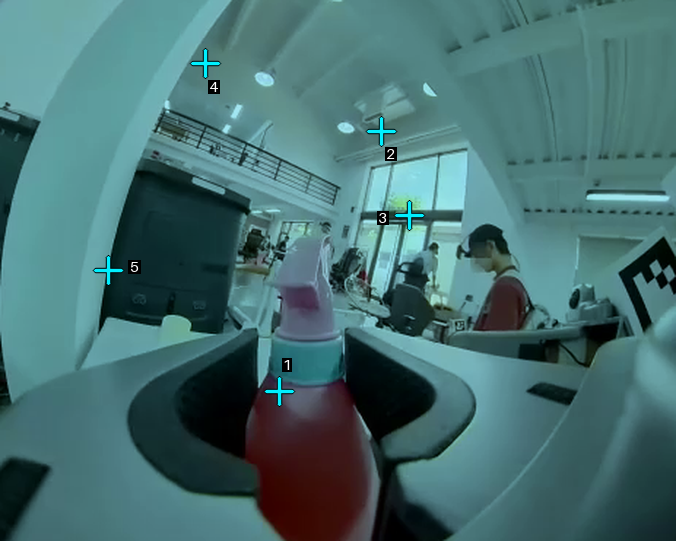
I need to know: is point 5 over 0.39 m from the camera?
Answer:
yes
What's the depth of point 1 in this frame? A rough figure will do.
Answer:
about 0.1 m
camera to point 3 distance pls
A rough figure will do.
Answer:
about 6.0 m
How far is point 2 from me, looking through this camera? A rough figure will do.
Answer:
about 6.1 m
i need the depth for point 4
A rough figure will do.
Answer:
about 3.4 m
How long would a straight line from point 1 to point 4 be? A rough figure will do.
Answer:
about 7.0 m
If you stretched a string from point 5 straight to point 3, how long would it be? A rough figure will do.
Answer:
about 6.3 m
